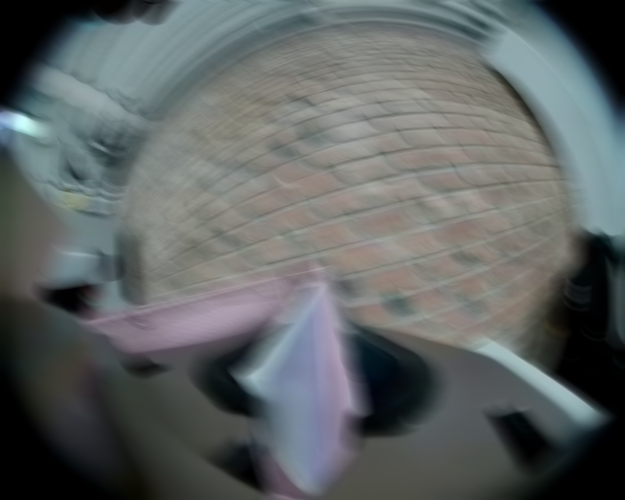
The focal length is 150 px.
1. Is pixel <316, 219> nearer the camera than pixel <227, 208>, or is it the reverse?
pixel <316, 219>
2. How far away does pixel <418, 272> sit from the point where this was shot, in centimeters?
26
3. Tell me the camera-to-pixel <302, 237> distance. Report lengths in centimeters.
31
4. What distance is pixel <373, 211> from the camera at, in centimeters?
28
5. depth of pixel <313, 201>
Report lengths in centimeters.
30
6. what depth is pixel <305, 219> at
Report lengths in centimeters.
31
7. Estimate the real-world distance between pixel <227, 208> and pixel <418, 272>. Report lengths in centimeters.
47
